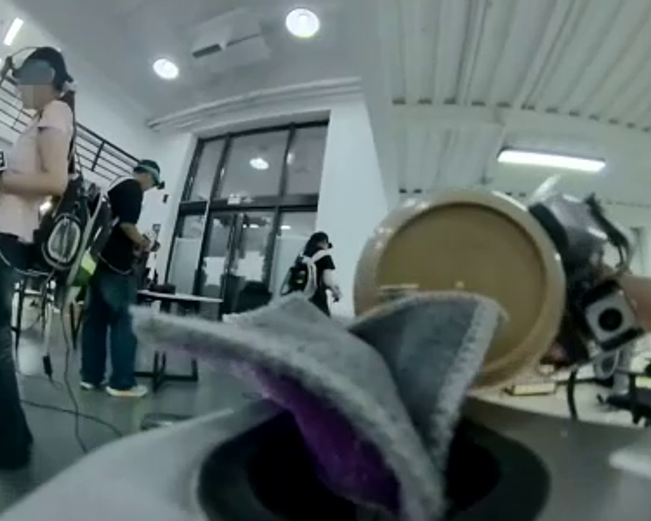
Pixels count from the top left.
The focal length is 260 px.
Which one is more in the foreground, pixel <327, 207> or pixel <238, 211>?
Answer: pixel <327, 207>
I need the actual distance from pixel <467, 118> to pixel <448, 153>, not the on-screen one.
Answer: about 0.86 m
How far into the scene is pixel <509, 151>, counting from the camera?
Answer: about 2.03 m
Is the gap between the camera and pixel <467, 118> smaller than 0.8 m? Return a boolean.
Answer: false
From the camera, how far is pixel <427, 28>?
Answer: about 1.40 m
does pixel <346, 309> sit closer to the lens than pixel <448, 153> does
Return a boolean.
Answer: false
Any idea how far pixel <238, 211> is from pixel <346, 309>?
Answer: about 3.04 m
